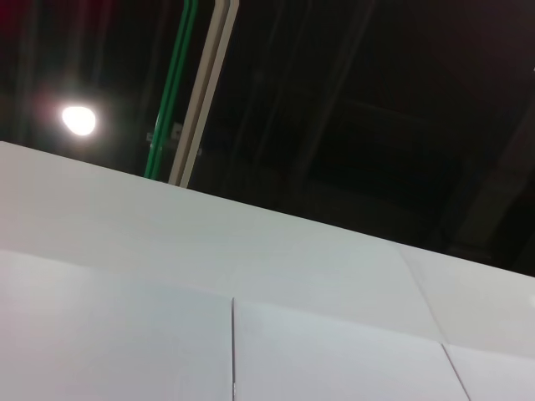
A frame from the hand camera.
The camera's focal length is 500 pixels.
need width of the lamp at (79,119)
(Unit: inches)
6.2 in wide.

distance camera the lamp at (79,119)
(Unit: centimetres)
232.2 cm or so.

